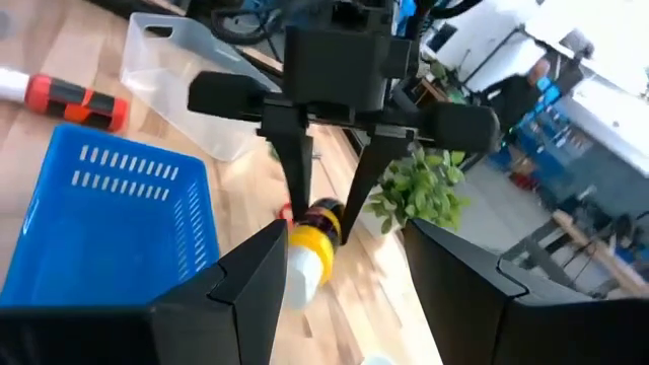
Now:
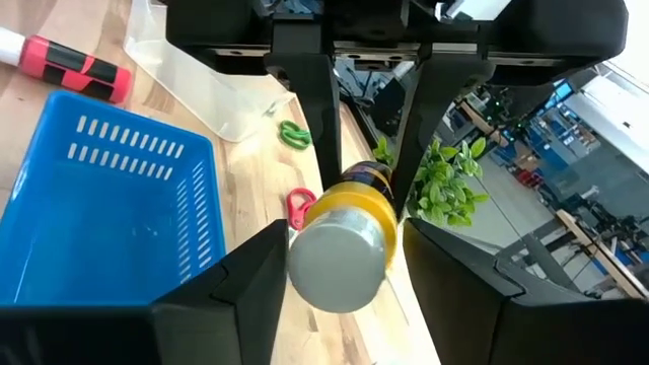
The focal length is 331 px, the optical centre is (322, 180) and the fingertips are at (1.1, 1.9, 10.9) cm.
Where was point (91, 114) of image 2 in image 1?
[93, 143]
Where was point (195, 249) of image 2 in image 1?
[192, 263]
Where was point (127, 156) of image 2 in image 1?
[126, 180]
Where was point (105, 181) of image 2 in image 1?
[107, 205]
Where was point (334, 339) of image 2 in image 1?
[328, 343]
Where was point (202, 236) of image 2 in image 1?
[198, 250]
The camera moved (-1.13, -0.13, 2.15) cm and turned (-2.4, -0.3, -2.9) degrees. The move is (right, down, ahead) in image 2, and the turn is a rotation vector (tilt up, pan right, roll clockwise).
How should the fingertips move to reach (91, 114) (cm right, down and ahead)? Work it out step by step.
Match in image 1: (93, 143)
Lens distortion: small
Corrected for the turn = (93, 143) rotated by (2.4, 0.3, 2.9) degrees = (97, 117)
Disparity in x = 97 − 91 = 6 px, too small to triangulate
Estimated depth ≈ 22.8 cm
Right of the camera ≈ -16.1 cm
Down from the camera ≈ -4.6 cm
Offset = (right, down, depth) − fingertips = (-16.1, -4.6, 22.8) − (1.1, 1.9, 10.9) = (-17.2, -6.5, 11.9) cm
Between the fingers? no
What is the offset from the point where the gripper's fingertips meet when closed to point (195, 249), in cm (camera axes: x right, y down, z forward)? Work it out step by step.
Match in image 1: (192, 263)
Lens distortion: small
Corrected for the turn = (192, 263) rotated by (2.4, 0.3, 2.9) degrees = (192, 242)
Disparity in y = 242 − 249 = -7 px, too small to triangulate
Estimated depth ≈ 24.2 cm
Right of the camera = (x − centre x) × depth ÷ focal length = (195 − 322) × 24.2 ÷ 331 = -9.3 cm
Down from the camera = (y − centre y) × depth ÷ focal length = (249 − 180) × 24.2 ÷ 331 = 5.0 cm
Offset = (right, down, depth) − fingertips = (-9.3, 5.0, 24.2) − (1.1, 1.9, 10.9) = (-10.4, 3.1, 13.3) cm
Between the fingers? no
